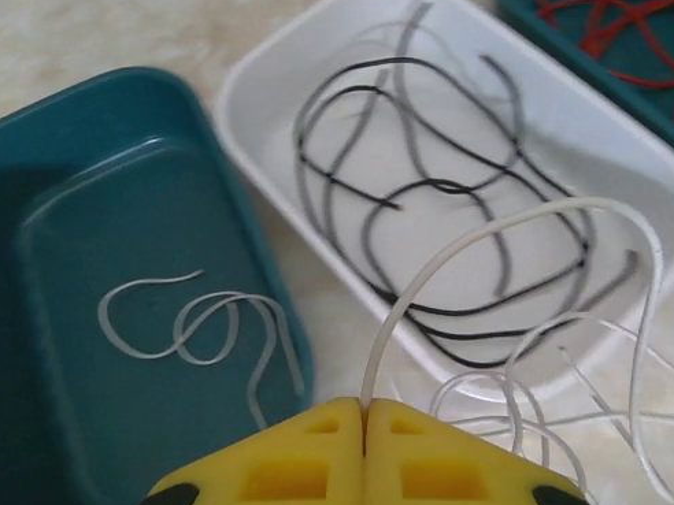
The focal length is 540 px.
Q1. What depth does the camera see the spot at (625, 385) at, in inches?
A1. approximately 11.1 in

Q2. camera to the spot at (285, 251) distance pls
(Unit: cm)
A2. approximately 33.2 cm

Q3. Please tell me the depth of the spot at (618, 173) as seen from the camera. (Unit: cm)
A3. approximately 28.5 cm

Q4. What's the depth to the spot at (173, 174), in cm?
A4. approximately 36.0 cm

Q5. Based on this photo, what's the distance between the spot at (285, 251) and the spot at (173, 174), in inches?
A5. approximately 3.8 in

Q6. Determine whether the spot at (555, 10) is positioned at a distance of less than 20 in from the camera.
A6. yes

